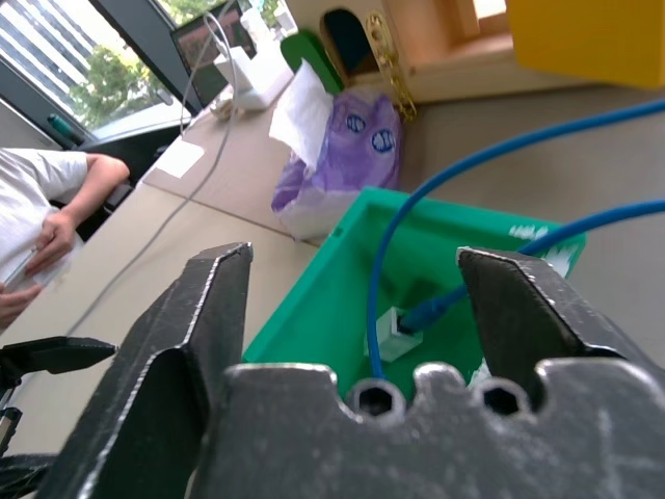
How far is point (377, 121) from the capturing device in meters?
0.350

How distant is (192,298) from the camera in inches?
2.70

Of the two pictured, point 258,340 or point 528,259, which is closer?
point 528,259

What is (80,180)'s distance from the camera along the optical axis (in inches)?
39.19

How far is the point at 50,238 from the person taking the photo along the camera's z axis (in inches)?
33.89

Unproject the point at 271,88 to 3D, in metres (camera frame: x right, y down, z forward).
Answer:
(-0.082, -0.237, 0.615)

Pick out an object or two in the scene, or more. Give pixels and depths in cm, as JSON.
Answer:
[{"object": "white coupler", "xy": [393, 331], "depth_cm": 22.7}]

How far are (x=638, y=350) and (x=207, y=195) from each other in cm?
54.3

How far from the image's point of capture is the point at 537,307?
6.8cm

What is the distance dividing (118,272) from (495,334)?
1.915 feet

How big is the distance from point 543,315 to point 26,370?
334 millimetres

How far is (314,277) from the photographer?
0.223 metres

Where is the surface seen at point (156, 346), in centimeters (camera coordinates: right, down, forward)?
(-2.5, 1.5, 6.1)

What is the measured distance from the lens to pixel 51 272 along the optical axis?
32.98 inches

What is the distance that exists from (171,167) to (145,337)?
0.708m

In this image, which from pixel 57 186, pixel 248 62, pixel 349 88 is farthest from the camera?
pixel 57 186

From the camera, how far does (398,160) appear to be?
0.330m

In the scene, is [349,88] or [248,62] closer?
[349,88]
